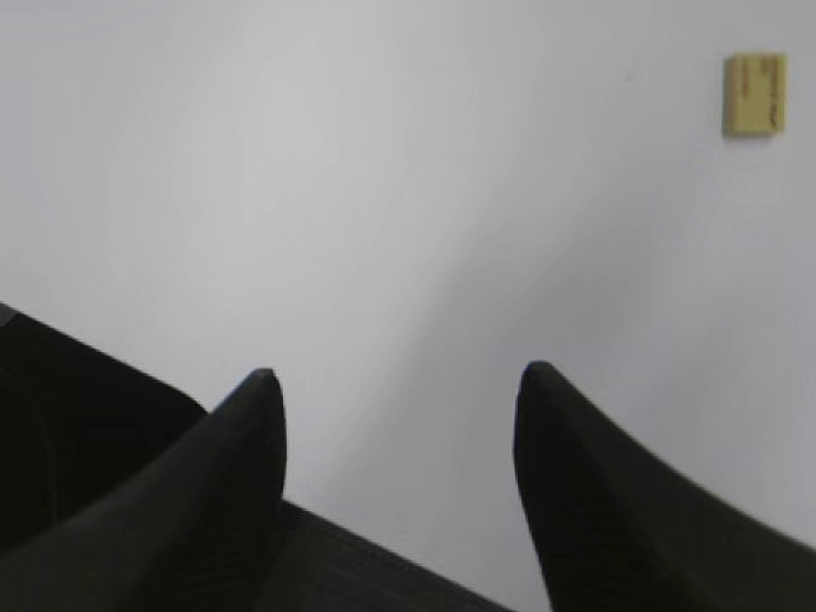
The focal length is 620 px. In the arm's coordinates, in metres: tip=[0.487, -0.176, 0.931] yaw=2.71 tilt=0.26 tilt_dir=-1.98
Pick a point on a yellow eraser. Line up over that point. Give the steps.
Yellow eraser: at (755, 75)
Going straight down, the gripper lands at: (399, 282)
Offset right in the picture ≈ 0.143 m
Offset up in the picture ≈ 0.084 m
Picture right, in the arm's axes = (cos(yaw), sin(yaw)) = (cos(2.71), sin(2.71)) = (-0.908, 0.418)
Picture up, in the arm's axes = (-sin(yaw), cos(yaw)) = (-0.418, -0.908)
Move = offset right · picture right + offset up · picture up = 0.143 · (-0.908, 0.418) + 0.084 · (-0.418, -0.908) = (-0.165, -0.016) m
New position = tip + move = (0.487, -0.176) + (-0.165, -0.016) = (0.322, -0.192) m
Length of the move = √((-0.165)² + (-0.016)²) = 0.166 m
Lined up before moving (within 0.02 m)? 0.166 ≥ 0.02, so no
